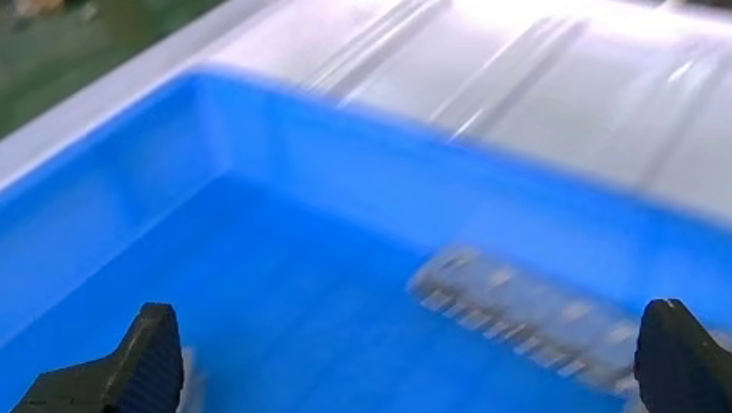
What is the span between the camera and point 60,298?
0.425m

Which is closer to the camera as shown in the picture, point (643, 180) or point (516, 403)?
point (516, 403)

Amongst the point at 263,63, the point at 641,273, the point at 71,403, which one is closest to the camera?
the point at 71,403

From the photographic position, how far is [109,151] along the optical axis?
1.402 ft

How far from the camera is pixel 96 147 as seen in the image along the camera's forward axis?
1.378ft

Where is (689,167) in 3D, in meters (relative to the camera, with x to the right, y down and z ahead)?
(0.208, -0.024, 0.466)

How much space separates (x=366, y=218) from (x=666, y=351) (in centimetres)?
29.6

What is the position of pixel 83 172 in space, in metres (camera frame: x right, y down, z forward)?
(-0.163, -0.019, 0.418)

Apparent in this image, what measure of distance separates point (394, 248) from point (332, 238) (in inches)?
1.54

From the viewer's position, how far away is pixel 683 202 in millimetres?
444

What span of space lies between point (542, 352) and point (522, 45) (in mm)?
346

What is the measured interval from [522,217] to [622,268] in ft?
0.170

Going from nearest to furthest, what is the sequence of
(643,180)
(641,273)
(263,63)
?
(641,273)
(643,180)
(263,63)

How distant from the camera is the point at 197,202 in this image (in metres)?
0.477

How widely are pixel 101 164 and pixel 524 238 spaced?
247 millimetres

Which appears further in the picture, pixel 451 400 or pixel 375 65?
pixel 375 65

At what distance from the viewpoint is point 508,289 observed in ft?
1.192

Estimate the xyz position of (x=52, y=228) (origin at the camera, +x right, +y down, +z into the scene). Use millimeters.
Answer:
(-180, 13, 411)

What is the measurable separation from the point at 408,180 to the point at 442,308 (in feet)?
0.231

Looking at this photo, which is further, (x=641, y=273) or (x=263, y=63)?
(x=263, y=63)

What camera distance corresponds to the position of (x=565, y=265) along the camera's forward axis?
349 millimetres

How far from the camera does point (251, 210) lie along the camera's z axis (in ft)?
1.514

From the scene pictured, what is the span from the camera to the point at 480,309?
1.188 feet
